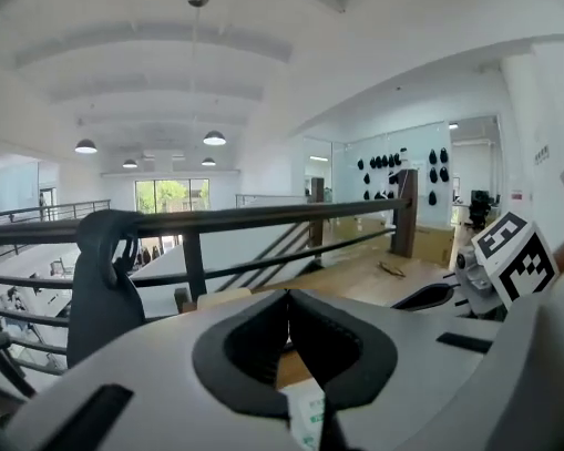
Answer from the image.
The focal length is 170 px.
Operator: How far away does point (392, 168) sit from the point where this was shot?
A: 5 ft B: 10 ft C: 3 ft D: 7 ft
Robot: B
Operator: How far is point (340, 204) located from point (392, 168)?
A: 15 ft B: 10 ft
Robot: B
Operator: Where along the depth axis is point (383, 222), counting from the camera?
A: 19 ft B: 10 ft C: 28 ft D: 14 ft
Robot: B
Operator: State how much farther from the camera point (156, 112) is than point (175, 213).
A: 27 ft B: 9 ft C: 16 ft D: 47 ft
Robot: B
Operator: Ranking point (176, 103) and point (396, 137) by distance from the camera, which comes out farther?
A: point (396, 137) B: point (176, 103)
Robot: B
